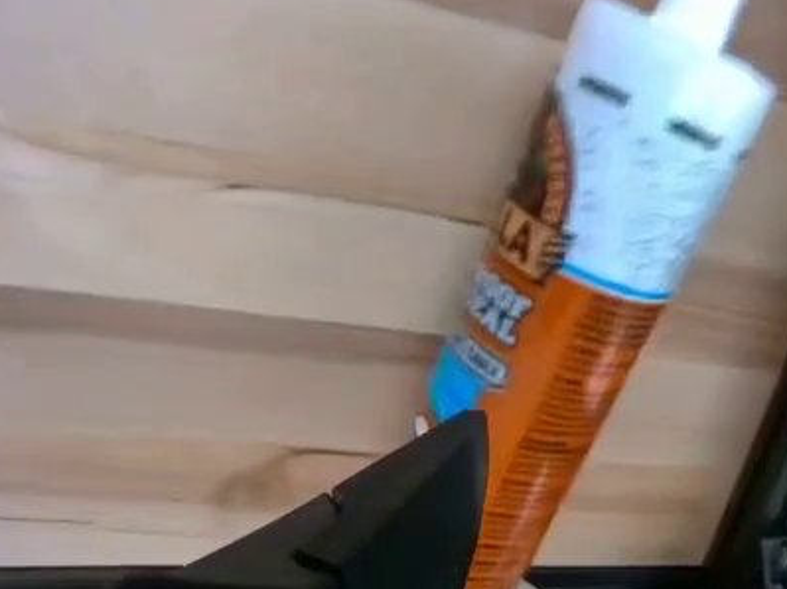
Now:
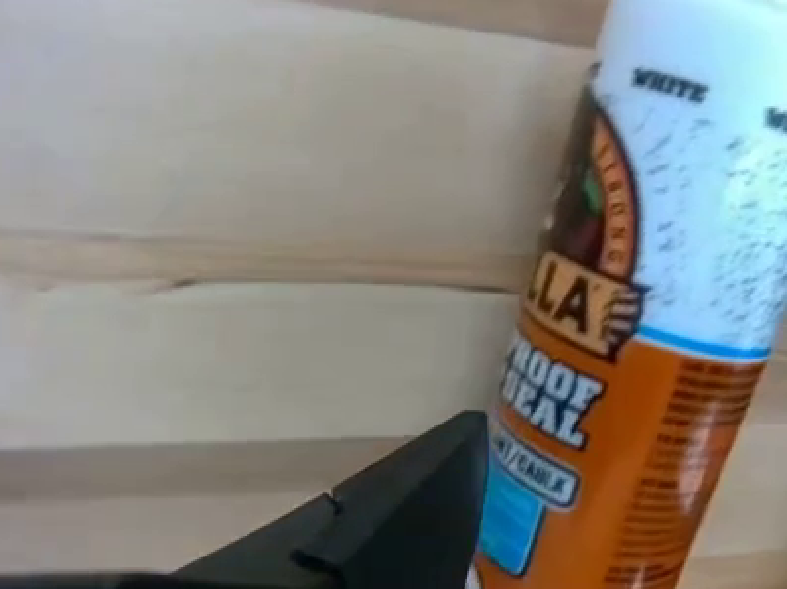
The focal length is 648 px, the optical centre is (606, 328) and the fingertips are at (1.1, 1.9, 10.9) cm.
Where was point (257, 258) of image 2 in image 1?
[292, 175]
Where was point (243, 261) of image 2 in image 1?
[282, 175]
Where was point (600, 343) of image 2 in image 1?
[535, 271]
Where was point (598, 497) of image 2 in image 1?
[521, 383]
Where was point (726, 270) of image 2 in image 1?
[632, 231]
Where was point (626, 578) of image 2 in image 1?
[538, 448]
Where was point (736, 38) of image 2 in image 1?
[656, 65]
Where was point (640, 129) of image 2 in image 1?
[580, 119]
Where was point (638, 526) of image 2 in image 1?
[549, 411]
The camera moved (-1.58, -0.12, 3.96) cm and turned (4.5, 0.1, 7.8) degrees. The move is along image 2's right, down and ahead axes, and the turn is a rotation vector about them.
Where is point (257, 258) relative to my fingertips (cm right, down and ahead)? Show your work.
Same point in image 1: (292, 175)
Lens distortion: small
Without the rotation = (292, 175) rotated by (-4.5, -0.1, -7.8) degrees = (280, 271)
Shift in x = 280 - 257 = 23 px
Pixels from centre = 280 - 606 = -326 px
Depth = (focal length · move right - pixels from centre · move ahead) / shift = (648 · (-1.58) - (-326) · 3.96) / 23 = (-1023.84 - (-1290.96)) / 23 = 267.12 / 23 = 11.6 cm
Right of the camera = (x - centre x) · depth / focal length = (257 - 606) · 11.6 / 648 = -6.2 cm
Down from the camera = (y - centre y) · depth / focal length = (258 - 328) · 11.6 / 648 = -1.3 cm
Offset = (right, down, depth) - fingertips = (-6.2, -1.3, 11.6) - (1.1, 1.9, 10.9) = (-7.3, -3.2, 0.7) cm
Would closing now pinch that exact spot? no
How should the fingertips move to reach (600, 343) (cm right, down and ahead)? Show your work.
Same point in image 1: (535, 271)
Lens distortion: small
Without the rotation = (535, 271) rotated by (-4.5, -0.1, -7.8) degrees = (530, 332)
Shift in x = 530 - 600 = -70 px
Pixels from centre = 530 - 606 = -76 px
Depth = (focal length · move right - pixels from centre · move ahead) / shift = (648 · (-1.58) - (-76) · 3.96) / (-70) = (-1023.84 - (-300.96)) / (-70) = -722.88 / (-70) = 10.3 cm
Right of the camera = (x - centre x) · depth / focal length = (600 - 606) · 10.3 / 648 = -0.1 cm
Down from the camera = (y - centre y) · depth / focal length = (343 - 328) · 10.3 / 648 = 0.2 cm
Offset = (right, down, depth) - fingertips = (-0.1, 0.2, 10.3) - (1.1, 1.9, 10.9) = (-1.2, -1.7, -0.6) cm
Would closing now pinch that exact spot? maybe
